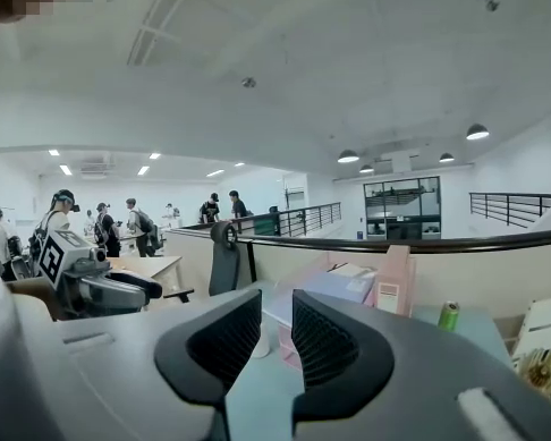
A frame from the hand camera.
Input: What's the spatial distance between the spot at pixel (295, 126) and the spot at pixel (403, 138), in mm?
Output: 4016
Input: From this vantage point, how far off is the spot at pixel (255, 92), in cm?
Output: 277
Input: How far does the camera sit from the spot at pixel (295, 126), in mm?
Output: 3865
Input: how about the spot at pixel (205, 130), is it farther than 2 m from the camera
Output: Yes
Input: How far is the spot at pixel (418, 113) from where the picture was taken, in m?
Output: 3.21
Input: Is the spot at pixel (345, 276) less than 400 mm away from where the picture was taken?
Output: No
